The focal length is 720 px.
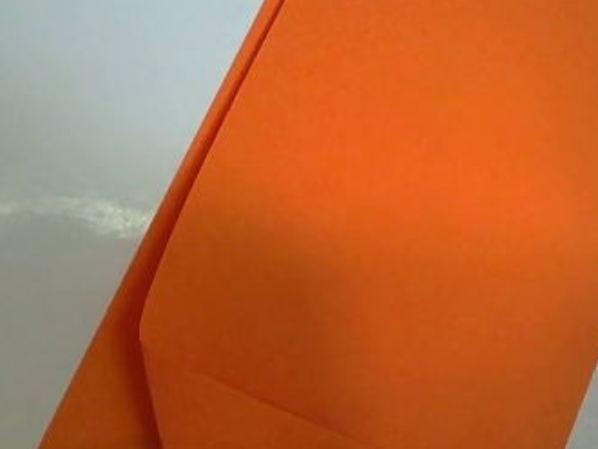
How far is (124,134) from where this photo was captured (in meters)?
0.072

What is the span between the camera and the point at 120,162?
2.84 inches

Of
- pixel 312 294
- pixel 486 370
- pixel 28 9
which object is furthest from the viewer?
pixel 486 370

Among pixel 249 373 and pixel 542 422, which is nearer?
pixel 249 373

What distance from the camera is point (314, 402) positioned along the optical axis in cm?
9.0

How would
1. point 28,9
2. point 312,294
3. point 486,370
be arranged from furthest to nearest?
point 486,370 > point 312,294 > point 28,9

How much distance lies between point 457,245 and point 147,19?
0.184 feet

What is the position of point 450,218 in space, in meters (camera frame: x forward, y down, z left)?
(0.105, -0.001, -0.022)

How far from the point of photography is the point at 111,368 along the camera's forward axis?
73 millimetres

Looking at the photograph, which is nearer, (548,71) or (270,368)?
(270,368)

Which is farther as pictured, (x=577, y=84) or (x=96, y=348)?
(x=577, y=84)

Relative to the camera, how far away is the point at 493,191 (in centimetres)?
11.1

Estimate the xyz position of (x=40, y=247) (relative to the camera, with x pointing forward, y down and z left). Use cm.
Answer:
(6.8, 0.2, 2.4)

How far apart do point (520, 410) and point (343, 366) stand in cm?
4.5

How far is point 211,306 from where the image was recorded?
7.9 centimetres

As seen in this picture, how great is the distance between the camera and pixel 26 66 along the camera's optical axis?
2.59 inches

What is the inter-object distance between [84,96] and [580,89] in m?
0.088

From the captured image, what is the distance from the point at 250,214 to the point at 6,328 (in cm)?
2.9

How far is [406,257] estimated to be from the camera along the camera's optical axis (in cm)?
9.9

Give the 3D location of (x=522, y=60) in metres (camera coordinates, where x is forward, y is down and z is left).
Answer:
(0.113, -0.025, -0.035)

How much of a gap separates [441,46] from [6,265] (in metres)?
0.064

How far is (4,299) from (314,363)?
39 millimetres

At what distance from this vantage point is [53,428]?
0.069 m
